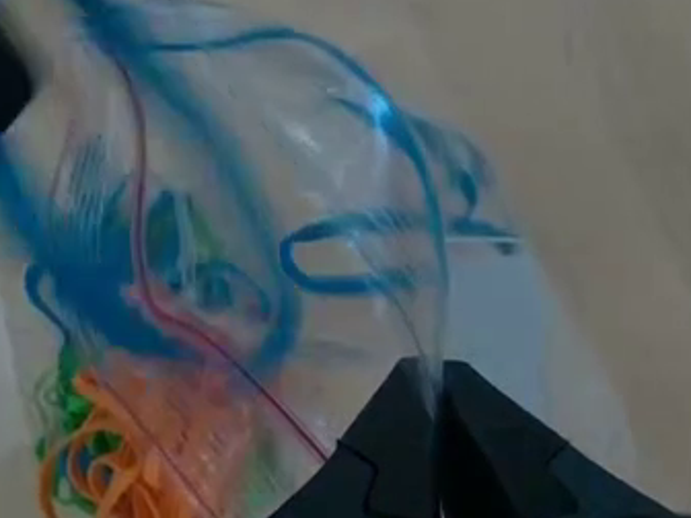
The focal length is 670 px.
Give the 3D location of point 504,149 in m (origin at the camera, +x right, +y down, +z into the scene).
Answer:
(0.058, -0.040, 0.244)

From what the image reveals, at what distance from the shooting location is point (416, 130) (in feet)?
0.859

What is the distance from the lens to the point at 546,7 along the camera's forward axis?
0.245 metres

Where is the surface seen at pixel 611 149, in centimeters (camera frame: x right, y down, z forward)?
(9.1, -3.7, 22.6)

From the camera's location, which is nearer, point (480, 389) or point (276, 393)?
point (480, 389)

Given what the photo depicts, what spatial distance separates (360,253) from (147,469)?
0.114 metres

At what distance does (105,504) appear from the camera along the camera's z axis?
10.23 inches

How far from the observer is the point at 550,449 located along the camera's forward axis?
0.232ft

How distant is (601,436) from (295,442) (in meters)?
0.115

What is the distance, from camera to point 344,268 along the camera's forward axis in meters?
0.269

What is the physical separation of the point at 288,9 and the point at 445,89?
0.289 feet

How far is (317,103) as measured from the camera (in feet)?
0.943

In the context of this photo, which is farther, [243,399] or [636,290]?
[243,399]

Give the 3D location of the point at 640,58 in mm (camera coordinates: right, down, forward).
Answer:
(101, -69, 227)

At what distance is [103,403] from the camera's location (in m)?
0.254

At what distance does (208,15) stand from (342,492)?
0.981ft

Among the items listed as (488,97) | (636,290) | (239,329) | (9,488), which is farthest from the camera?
(9,488)

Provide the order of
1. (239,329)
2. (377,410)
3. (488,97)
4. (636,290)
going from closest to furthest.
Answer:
1. (377,410)
2. (636,290)
3. (488,97)
4. (239,329)

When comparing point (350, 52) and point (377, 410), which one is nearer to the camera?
point (377, 410)

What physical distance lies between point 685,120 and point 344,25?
141mm

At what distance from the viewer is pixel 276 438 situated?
26.5 centimetres

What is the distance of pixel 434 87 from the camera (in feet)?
0.855

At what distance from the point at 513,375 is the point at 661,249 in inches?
2.52
